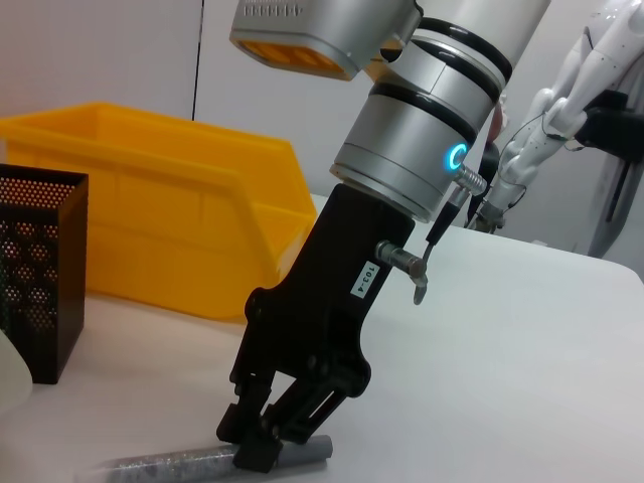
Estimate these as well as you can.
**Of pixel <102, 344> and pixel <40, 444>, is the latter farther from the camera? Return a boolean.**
False

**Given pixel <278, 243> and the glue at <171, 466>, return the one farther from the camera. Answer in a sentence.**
Between pixel <278, 243> and the glue at <171, 466>, the one lying at greater depth is pixel <278, 243>.

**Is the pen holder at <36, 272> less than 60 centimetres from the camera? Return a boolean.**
True

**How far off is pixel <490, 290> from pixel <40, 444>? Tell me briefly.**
The distance from pixel <40, 444> to pixel <490, 290> is 43.7 centimetres.

